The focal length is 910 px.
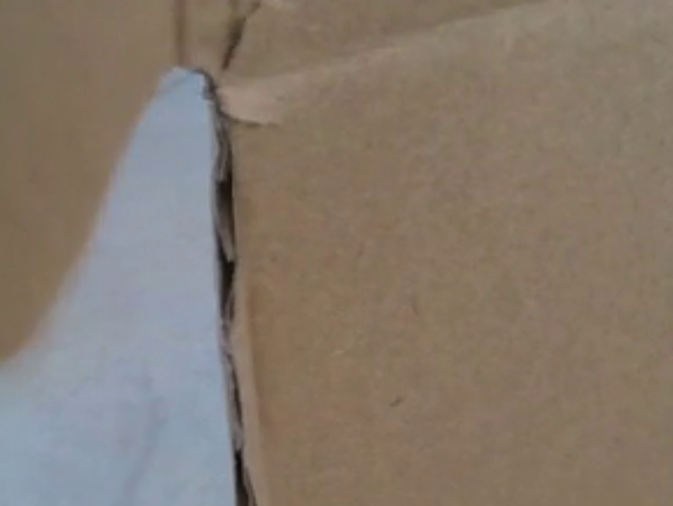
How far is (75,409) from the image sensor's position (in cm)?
31.0

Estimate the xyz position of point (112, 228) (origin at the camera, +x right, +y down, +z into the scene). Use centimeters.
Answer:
(-9.3, -1.0, 37.6)

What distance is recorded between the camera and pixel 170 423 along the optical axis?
312mm

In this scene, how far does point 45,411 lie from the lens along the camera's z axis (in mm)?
307

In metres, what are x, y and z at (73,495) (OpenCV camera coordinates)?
(-0.086, 0.079, 0.286)

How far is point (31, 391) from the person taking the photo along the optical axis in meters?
0.313

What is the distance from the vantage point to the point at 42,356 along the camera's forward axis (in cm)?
32.4

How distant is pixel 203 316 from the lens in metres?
0.350

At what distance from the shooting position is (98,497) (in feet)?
0.940

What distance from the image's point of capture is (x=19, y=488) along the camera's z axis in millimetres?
284

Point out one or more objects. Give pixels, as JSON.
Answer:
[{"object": "box", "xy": [588, 302]}]
